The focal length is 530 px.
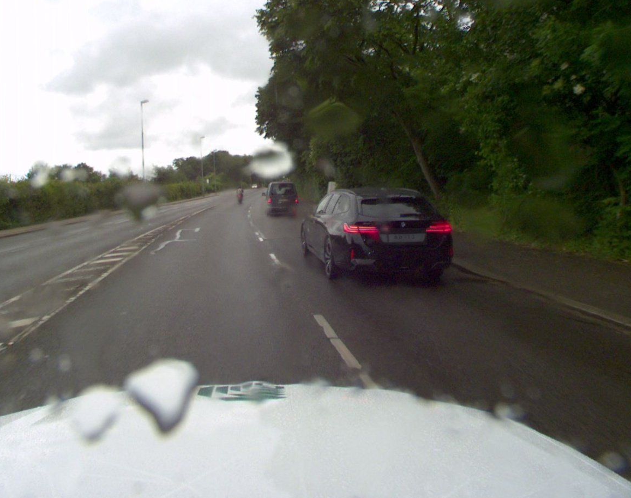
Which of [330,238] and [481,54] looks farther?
[481,54]

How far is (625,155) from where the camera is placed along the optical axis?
10321mm

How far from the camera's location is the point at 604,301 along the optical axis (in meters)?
7.21

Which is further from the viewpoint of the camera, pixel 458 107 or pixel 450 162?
pixel 450 162

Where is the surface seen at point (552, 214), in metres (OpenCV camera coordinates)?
(4.64, -0.75, 11.52)

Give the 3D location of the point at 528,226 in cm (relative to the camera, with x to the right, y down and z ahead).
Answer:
(474, -57, 1304)

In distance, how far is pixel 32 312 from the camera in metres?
6.32

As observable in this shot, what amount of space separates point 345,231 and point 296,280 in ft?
4.38

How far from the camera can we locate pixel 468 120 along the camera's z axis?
13325 mm

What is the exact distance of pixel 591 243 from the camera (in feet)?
35.3

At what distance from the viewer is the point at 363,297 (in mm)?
7755

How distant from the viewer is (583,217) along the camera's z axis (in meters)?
12.0

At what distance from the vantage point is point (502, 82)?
35.5 feet

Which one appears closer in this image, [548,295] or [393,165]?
[548,295]

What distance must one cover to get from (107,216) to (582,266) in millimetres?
31768

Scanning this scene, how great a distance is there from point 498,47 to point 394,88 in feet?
28.5

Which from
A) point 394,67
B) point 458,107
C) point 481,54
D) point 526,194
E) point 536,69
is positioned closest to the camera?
point 536,69

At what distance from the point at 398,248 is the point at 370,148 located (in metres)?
16.3

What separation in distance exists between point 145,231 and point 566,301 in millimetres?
13988

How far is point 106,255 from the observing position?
11.6 m

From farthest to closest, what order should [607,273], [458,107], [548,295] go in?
[458,107]
[607,273]
[548,295]

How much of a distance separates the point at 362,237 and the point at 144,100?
46145 mm

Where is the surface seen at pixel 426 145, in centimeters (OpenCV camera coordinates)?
(385, -373, 1955)
